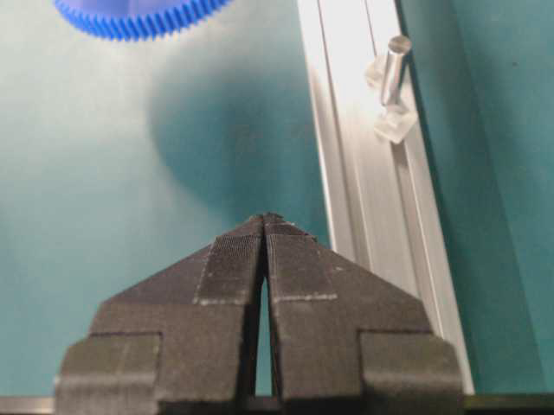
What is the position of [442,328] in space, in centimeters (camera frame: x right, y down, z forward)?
(8.7, 5.8, 28.9)

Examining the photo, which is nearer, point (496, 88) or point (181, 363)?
point (181, 363)

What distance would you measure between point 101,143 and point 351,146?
0.160m

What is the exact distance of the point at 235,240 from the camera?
13.1 cm

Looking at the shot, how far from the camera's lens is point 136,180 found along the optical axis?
35.1 cm

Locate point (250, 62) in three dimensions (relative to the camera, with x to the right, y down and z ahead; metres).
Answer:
(-0.015, -0.101, 0.371)

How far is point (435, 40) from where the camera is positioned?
36.1 cm

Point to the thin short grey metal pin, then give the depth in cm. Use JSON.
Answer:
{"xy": [396, 65], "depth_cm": 27.9}

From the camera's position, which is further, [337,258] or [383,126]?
[383,126]

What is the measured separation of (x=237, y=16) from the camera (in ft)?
1.261

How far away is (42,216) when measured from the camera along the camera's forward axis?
0.350 metres

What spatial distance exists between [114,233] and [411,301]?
0.898ft

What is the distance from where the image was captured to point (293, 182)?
340 millimetres

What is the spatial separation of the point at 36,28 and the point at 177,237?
19.4 cm

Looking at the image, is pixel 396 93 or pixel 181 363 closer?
pixel 181 363

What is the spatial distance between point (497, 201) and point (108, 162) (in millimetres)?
237

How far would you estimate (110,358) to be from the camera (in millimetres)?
79

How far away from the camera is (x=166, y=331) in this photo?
3.33 inches
